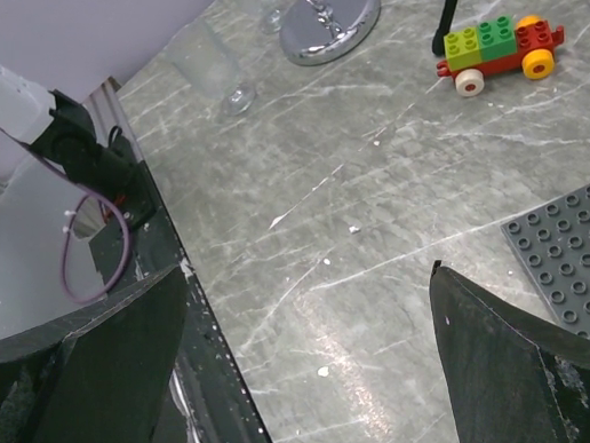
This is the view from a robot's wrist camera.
I'd like the distance from the camera to the small toy brick car at (493,47).
42.4 centimeters.

Figure out whether the small toy brick car at (493,47) lies left or right of the hand.
Right.

depth from camera for the baseplate at (569,244)
33.7 centimeters.

What lateral offset do the fingertips have to make up to be aligned with the baseplate at (569,244)?
Right: 19.1 centimeters.

